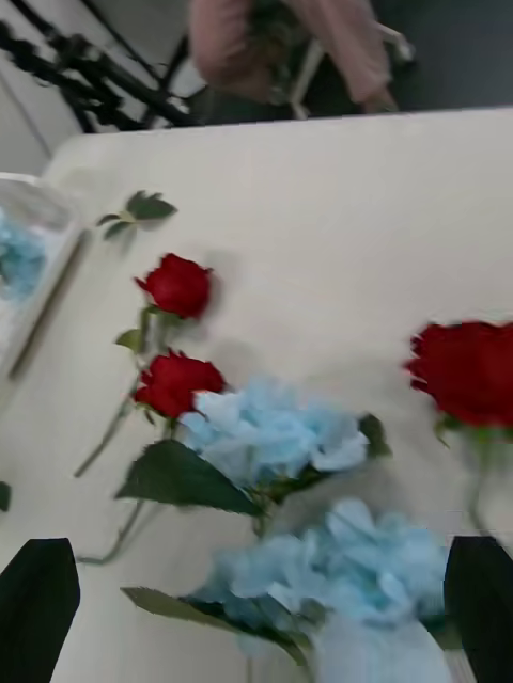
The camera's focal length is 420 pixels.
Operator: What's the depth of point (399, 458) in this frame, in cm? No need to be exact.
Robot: 31 cm
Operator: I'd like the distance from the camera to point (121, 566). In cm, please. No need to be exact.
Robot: 44 cm
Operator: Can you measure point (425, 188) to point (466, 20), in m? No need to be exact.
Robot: 1.43 m
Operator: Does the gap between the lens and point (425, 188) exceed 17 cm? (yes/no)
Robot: yes
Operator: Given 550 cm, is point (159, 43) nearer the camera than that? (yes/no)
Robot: yes
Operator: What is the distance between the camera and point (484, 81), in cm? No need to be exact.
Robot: 123 cm
